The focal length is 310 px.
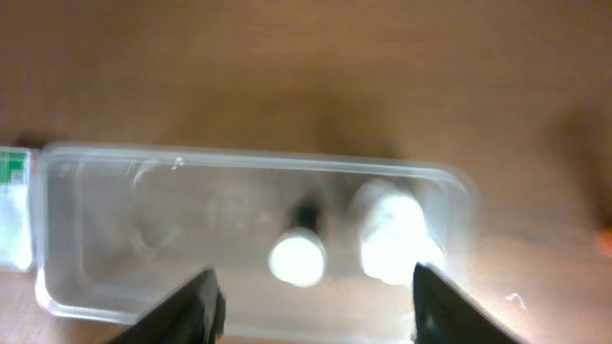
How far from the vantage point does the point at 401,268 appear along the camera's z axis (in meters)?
0.207

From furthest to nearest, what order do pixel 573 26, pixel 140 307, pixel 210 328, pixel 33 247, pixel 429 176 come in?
pixel 33 247
pixel 573 26
pixel 140 307
pixel 429 176
pixel 210 328

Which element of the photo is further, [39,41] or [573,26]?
[39,41]

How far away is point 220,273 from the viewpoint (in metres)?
0.337

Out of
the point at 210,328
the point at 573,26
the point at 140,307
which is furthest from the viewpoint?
the point at 573,26

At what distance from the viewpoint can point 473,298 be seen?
0.317 m

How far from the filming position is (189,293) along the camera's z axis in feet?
0.243

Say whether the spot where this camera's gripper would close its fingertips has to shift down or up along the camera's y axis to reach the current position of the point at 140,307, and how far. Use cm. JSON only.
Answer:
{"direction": "down", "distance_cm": 8.0}

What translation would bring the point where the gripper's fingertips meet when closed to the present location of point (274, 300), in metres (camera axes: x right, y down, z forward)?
(-0.030, 0.105, 0.239)

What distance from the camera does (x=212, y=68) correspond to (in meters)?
0.322

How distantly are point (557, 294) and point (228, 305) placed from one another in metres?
0.340

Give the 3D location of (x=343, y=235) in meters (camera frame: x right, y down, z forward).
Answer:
(0.042, 0.067, 0.323)

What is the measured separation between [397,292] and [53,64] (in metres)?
0.445

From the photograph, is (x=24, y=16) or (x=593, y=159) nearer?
(x=593, y=159)

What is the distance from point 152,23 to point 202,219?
8.41 inches

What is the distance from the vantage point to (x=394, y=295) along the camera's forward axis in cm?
32.4

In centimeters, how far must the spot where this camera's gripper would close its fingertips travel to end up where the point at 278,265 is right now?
12.3

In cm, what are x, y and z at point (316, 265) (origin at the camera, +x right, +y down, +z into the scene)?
(0.9, 6.4, 21.0)

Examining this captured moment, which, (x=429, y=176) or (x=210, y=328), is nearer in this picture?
(x=210, y=328)

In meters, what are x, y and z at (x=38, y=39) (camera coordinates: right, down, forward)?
(-0.288, -0.143, 0.335)

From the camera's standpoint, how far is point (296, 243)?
210mm

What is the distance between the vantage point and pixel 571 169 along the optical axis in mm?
300

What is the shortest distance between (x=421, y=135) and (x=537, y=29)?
0.147m

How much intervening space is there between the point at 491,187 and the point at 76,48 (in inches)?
18.08

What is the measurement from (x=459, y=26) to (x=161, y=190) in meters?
0.348

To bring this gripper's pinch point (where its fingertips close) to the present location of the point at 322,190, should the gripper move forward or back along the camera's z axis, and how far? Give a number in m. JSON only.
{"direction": "forward", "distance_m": 0.226}

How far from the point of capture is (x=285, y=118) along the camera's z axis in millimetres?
319
